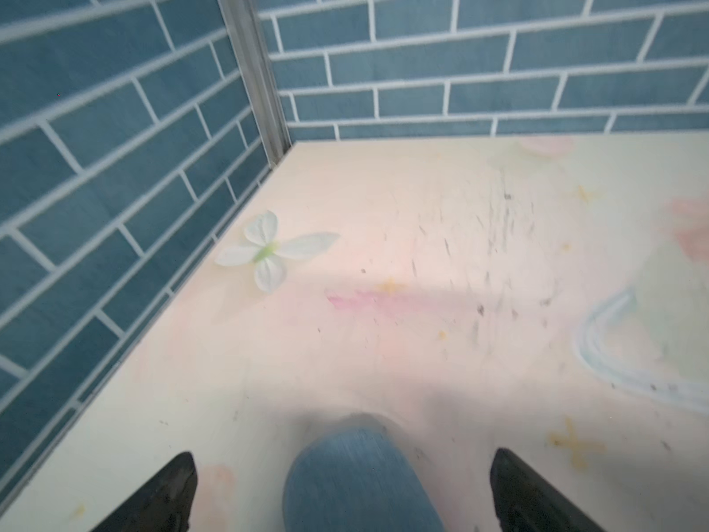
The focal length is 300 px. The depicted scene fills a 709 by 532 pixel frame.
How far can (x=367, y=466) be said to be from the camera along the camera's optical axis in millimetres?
124

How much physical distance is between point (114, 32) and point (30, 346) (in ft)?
0.814

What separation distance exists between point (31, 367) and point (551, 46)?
560mm

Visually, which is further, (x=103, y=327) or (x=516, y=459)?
(x=103, y=327)

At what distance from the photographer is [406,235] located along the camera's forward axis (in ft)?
0.912

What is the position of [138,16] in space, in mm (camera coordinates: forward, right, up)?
(279, -196, 210)

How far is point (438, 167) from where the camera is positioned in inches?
13.85

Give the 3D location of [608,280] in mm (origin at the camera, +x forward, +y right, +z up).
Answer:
(216, 177, -11)

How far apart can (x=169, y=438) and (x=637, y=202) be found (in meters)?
0.396

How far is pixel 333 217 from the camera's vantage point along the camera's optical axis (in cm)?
31.2

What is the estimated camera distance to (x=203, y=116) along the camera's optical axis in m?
0.359

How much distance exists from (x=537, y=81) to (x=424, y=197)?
0.669 feet

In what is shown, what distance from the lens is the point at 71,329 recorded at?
233 mm

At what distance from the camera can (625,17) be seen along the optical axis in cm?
32.7

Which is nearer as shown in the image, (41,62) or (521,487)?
(521,487)

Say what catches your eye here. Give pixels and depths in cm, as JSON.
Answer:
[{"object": "blue-grey stand", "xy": [359, 488], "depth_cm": 11.7}]

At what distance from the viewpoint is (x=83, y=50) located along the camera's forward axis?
23.7 centimetres

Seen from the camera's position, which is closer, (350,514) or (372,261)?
(350,514)
